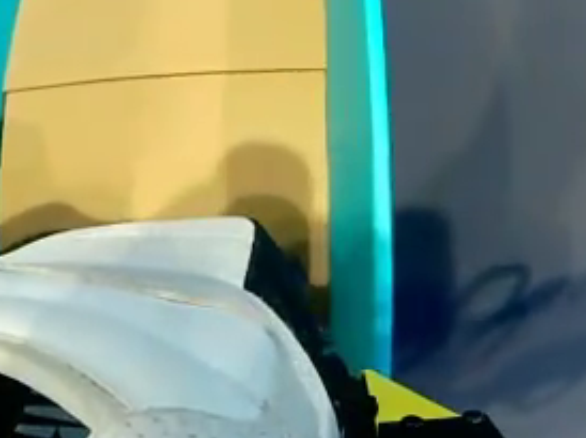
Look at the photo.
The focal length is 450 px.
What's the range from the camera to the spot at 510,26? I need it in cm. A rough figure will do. 35 cm
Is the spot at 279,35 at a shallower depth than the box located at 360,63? No
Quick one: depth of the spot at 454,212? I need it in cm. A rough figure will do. 35 cm
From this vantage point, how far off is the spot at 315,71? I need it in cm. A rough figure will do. 34 cm
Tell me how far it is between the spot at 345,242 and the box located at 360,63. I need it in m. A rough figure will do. 0.11 m
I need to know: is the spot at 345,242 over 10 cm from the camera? Yes
